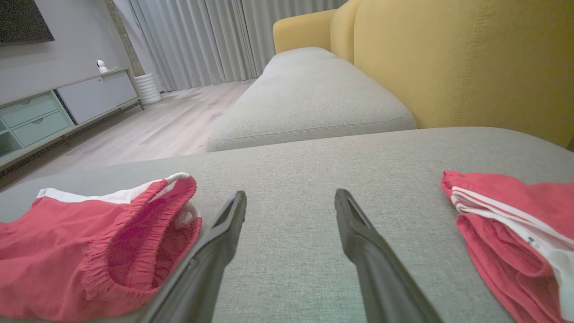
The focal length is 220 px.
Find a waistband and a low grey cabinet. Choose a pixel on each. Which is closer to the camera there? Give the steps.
Waistband: pixel (135, 233), depth ≈ 16.4 cm
Low grey cabinet: pixel (67, 103), depth ≈ 182.0 cm
Comparison: 16.4 < 182.0
Answer: waistband
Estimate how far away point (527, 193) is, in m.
0.17
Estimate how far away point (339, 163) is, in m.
0.29
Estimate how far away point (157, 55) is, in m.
3.37
